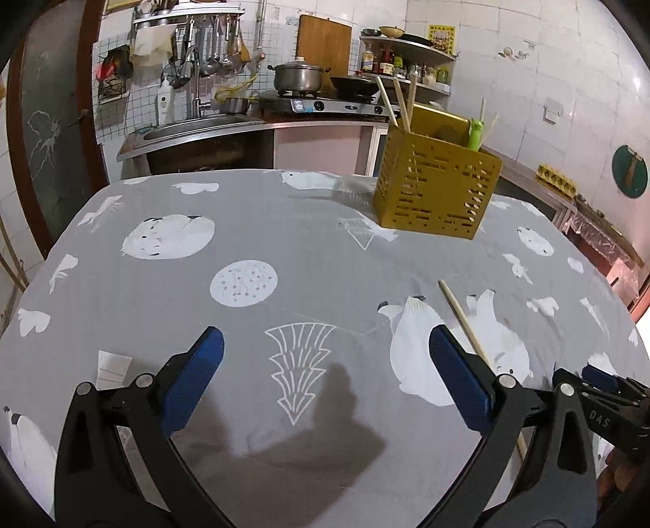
<question>How far do you reckon point (312, 208) is from the yellow utensil holder @ (437, 191), in centimetres?</question>
<answer>16.5</answer>
<question>Tell me which of the yellow utensil holder @ (437, 191) and point (505, 312) sits nearer to the lens.</question>
<answer>point (505, 312)</answer>
<question>i need the depth for point (348, 240)
Measure in centimetres.</question>
<answer>28.4</answer>
